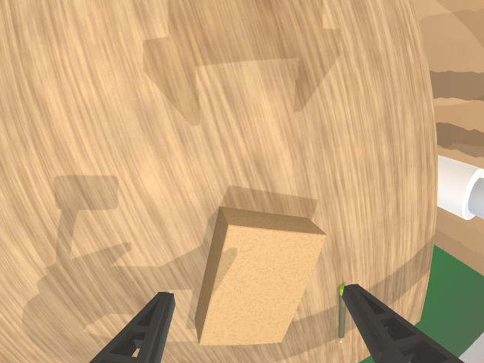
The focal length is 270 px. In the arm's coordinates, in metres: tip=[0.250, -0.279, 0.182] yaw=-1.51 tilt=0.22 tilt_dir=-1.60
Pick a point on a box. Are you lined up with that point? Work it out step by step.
Box: at (255, 276)
Going straight down, the gripper lands at: (211, 194)
Error right in the image ≈ 0.027 m
Error up in the image ≈ -0.065 m
Image right, in the arm's axes = (cos(yaw), sin(yaw)) = (cos(-1.51), sin(-1.51)) = (0.061, -0.998)
Image up, in the arm's axes = (-sin(yaw), cos(yaw)) = (0.998, 0.061)
Move = error right × image right + error up × image up = 0.027 × (0.061, -0.998) + (-0.065) × (0.998, 0.061) = (-0.063, -0.031) m
Target = tip + move = (0.250, -0.279) + (-0.063, -0.031) = (0.187, -0.310) m
Distance to move = √((-0.063)² + (-0.031)²) = 0.070 m
Lined up (within 0.02 m)? 0.070 ≥ 0.02, so no
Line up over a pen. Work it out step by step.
Pen: at (342, 314)
Going straight down, the gripper lands at: (211, 194)
Error right in the image ≈ 0.163 m
Error up in the image ≈ -0.190 m
Image right, in the arm's axes = (cos(yaw), sin(yaw)) = (cos(-1.51), sin(-1.51)) = (0.061, -0.998)
Image up, in the arm's axes = (-sin(yaw), cos(yaw)) = (0.998, 0.061)
Move = error right × image right + error up × image up = 0.163 × (0.061, -0.998) + (-0.190) × (0.998, 0.061) = (-0.180, -0.174) m
Target = tip + move = (0.250, -0.279) + (-0.180, -0.174) = (0.070, -0.453) m
Distance to move = √((-0.180)² + (-0.174)²) = 0.250 m
Lined up before the move (within 0.02 m)? 0.250 ≥ 0.02, so no
